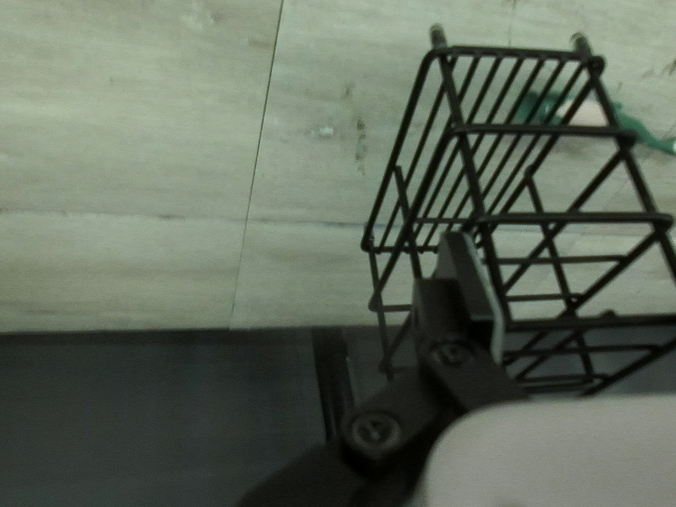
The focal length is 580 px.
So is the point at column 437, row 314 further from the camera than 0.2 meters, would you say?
no
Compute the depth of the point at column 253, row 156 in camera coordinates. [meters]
0.404 meters
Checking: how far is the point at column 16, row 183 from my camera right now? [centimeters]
39.2 centimeters
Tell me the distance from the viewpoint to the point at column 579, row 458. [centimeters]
7.4 centimeters
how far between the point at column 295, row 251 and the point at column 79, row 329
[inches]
8.4 inches
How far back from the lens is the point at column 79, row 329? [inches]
21.1 inches
